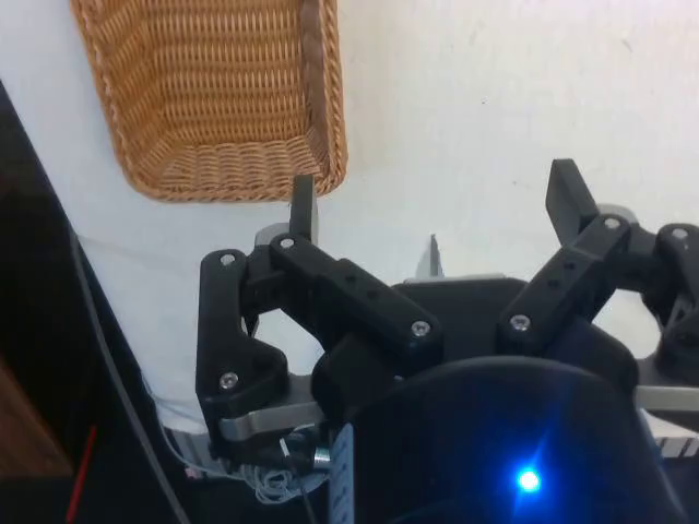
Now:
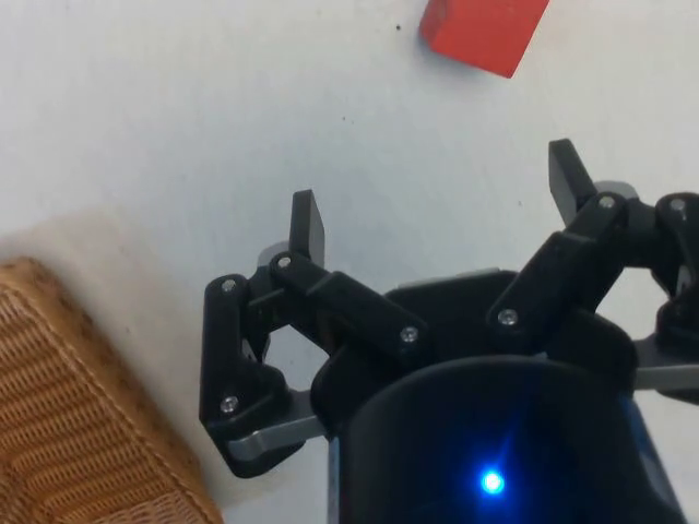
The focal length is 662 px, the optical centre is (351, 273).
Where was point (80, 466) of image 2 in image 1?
[219, 82]
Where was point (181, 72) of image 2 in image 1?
out of view
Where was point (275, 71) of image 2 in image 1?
out of view
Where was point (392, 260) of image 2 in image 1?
out of view
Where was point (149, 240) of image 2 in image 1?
out of view
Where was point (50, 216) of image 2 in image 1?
out of view
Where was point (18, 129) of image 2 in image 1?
out of view
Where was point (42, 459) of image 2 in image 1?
[188, 60]
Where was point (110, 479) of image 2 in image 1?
[239, 107]
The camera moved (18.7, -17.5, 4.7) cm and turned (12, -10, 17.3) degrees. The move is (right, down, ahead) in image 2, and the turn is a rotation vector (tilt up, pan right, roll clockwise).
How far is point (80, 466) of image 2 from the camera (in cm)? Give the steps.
In image 1: (219, 82)
Lens distortion: small
Corrected for the turn = (219, 82) rotated by (-12, 10, -17.3) degrees = (310, 255)
Shift in x = 310 - 80 = 230 px
Pixels from centre = 310 - 351 = -41 px
Depth = (focal length * move right - pixels from centre * move ahead) / shift = (662 * 18.7 - (-41) * 4.7) / 230 = (12379.4 - (-192.7)) / 230 = 12572.1 / 230 = 54.7 cm
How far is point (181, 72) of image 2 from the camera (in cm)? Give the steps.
In image 1: out of view, so can't triangulate
Estimated depth ≈ 40.2 cm
